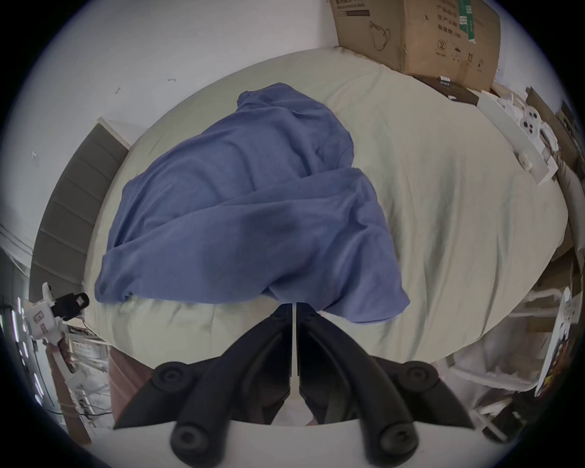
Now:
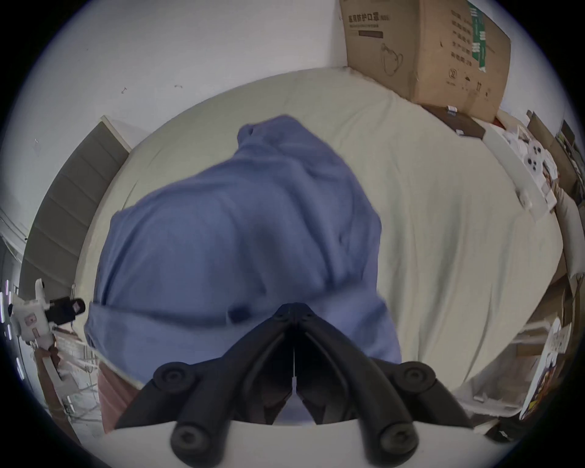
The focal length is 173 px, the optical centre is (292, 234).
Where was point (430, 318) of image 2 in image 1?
[434, 258]
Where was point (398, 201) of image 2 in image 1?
[389, 151]
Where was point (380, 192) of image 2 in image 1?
[371, 144]
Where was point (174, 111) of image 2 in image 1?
[170, 103]
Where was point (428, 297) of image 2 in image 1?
[428, 237]
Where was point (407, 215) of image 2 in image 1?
[398, 162]
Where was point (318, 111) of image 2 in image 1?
[309, 85]
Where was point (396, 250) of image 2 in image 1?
[390, 192]
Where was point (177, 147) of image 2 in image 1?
[176, 133]
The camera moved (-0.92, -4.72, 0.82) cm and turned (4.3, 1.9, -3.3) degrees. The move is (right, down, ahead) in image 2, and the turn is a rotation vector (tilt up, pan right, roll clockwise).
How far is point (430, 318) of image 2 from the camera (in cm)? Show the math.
In image 1: (434, 258)
Lens distortion: too large to triangulate
Depth: about 13.4 cm
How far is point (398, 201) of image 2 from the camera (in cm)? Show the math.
In image 1: (389, 151)
Lens distortion: too large to triangulate
Depth: about 20.3 cm
